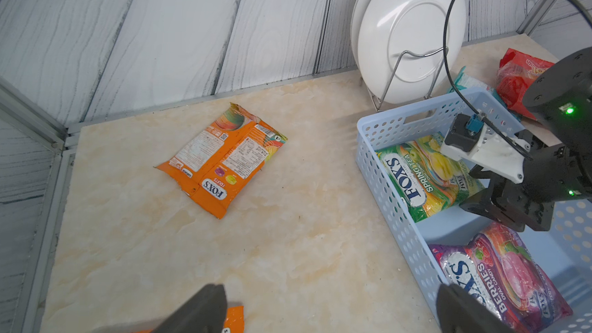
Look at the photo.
**Question:** From the middle of the image, which direction, left or right, should a sideways sweep go so that it meets the white plate at (403, 18) on its way to the border?
**Answer:** Right.

**Question:** Would it be wrong to say the part of the basket at (590, 255) is in the right half of the picture?
**Answer:** No.

**Question:** Which half of the picture (left or right) would you mask so that the part of the white plate at (403, 18) disappears?
**Answer:** Right.

**Question:** If you stood in front of the camera looking at it, would the basket at (590, 255) be on your right?
**Answer:** No.

